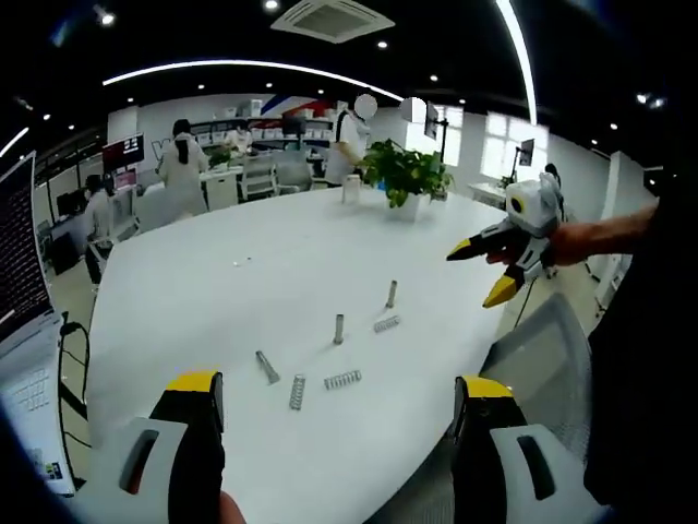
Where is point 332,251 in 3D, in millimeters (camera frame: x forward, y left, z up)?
(658, 32, 59)

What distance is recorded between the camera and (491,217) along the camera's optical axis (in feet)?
4.041

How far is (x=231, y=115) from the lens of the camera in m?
4.203

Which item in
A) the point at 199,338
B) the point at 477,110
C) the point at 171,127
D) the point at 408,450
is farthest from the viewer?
the point at 477,110

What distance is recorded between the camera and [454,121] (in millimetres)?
4437

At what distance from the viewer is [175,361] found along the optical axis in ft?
0.947

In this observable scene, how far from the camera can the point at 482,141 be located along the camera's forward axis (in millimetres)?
4107

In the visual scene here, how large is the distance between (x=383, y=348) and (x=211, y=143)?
5877 millimetres

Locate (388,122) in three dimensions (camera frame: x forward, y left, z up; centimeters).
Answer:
(541.2, -127.7, 418.6)

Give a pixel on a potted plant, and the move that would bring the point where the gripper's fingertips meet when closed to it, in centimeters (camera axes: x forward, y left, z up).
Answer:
(406, 173), offset (68.7, -23.7, 43.7)

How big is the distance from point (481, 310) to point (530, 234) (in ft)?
0.889

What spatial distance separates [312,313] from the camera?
0.429 meters

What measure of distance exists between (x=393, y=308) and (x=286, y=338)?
0.217 metres

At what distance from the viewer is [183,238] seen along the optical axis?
0.707 metres

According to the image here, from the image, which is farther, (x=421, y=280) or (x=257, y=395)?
(x=421, y=280)

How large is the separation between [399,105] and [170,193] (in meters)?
6.324

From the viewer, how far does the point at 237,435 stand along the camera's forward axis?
0.703 feet

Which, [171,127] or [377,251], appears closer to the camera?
[377,251]
